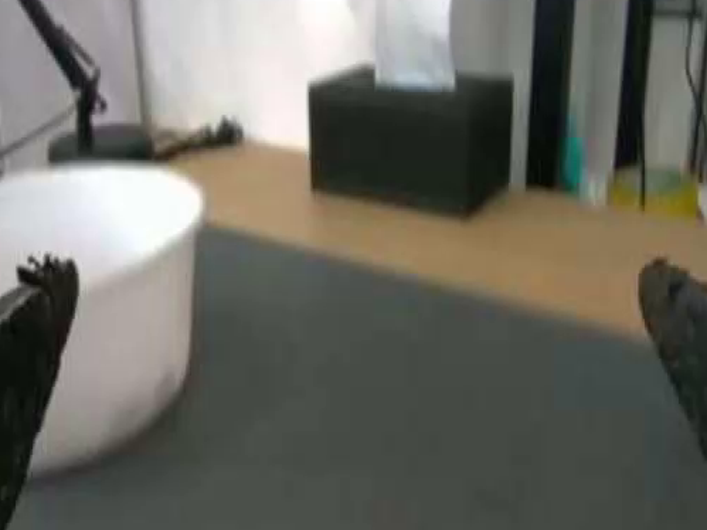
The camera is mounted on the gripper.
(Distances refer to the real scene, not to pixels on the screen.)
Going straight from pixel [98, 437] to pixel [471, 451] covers 23.0 cm.
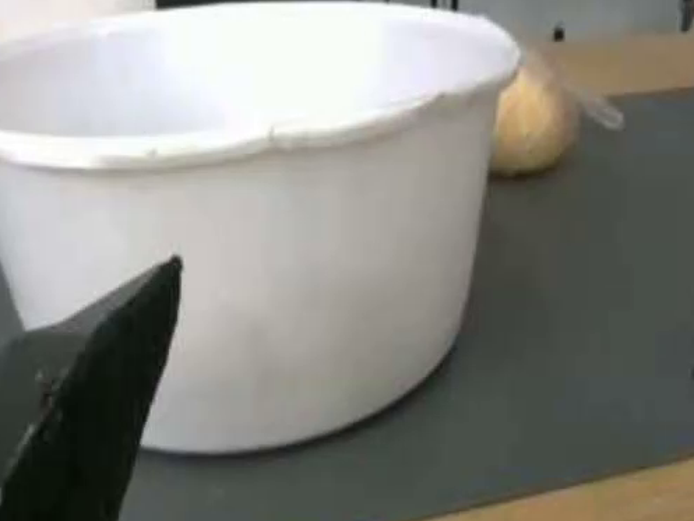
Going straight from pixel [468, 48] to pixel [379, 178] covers 12.0 cm.
